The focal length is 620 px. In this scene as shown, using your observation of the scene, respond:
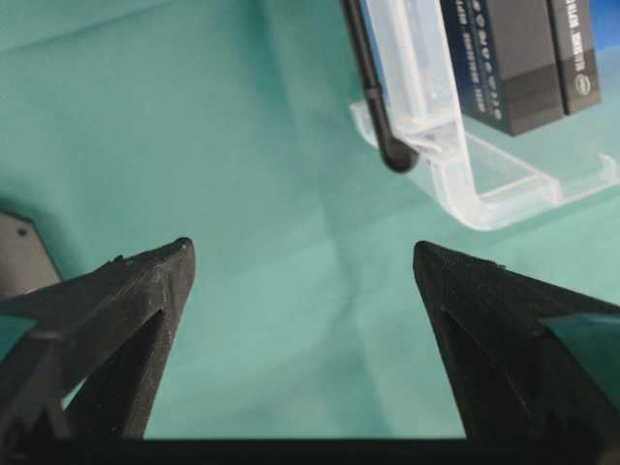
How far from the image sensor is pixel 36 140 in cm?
38.5

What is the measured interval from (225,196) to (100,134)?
91 mm

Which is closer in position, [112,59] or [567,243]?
[112,59]

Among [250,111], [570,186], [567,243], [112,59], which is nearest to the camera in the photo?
[570,186]

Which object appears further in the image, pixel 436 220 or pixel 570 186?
pixel 436 220

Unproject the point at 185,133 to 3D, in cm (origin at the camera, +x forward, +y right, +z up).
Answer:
(40.4, -7.5, 6.2)

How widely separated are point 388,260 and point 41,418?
40.1 centimetres

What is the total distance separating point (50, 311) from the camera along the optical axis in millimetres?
106

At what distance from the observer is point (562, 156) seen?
1.040 ft

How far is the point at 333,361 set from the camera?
50.0 centimetres

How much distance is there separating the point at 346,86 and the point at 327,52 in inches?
1.04

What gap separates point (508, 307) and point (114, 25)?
33.2 cm

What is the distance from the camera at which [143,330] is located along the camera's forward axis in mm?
141

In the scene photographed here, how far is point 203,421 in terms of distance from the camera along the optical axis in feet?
1.617

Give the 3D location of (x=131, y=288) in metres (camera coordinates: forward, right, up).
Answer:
(0.122, -0.033, -0.012)

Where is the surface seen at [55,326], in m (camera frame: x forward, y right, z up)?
(0.099, -0.039, -0.016)

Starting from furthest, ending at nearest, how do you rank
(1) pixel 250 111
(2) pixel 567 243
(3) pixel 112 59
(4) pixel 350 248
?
1. (2) pixel 567 243
2. (4) pixel 350 248
3. (1) pixel 250 111
4. (3) pixel 112 59

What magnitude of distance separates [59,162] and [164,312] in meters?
0.283

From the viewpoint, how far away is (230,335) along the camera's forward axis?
46.9cm

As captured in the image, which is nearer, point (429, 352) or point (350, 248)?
point (350, 248)

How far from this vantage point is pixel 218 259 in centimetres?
44.3

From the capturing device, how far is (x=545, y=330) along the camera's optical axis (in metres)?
0.096

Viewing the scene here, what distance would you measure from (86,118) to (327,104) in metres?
0.157
